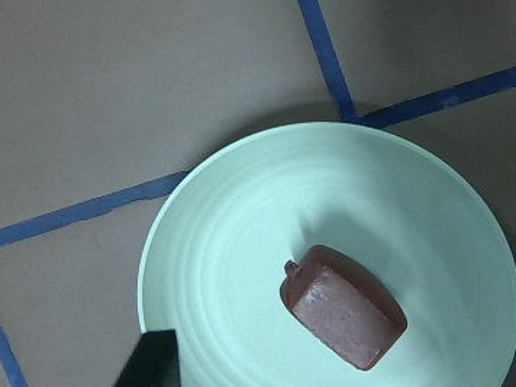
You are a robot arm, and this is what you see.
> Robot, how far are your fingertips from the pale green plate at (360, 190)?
7.8 inches.
